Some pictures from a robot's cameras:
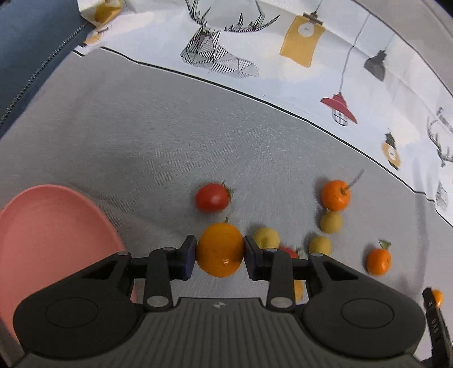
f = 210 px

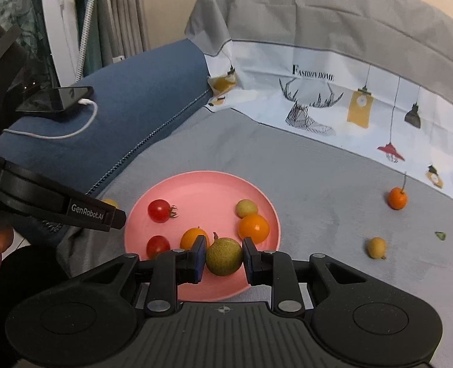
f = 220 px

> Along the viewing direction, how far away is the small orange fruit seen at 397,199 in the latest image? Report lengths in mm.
300 millimeters.
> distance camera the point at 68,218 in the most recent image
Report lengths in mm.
88 millimeters.
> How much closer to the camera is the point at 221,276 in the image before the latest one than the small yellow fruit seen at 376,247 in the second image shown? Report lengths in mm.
112 millimeters.
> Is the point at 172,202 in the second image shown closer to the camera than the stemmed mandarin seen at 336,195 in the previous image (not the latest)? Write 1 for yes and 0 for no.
0
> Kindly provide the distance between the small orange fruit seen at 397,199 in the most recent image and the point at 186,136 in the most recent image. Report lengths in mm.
407 millimeters.
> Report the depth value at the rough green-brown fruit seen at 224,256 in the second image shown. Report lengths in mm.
121 millimeters.
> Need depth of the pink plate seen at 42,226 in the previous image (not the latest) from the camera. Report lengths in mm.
161 millimeters.
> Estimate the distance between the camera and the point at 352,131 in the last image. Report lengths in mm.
470 millimeters.
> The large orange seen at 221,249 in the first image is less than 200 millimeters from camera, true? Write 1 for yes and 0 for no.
1
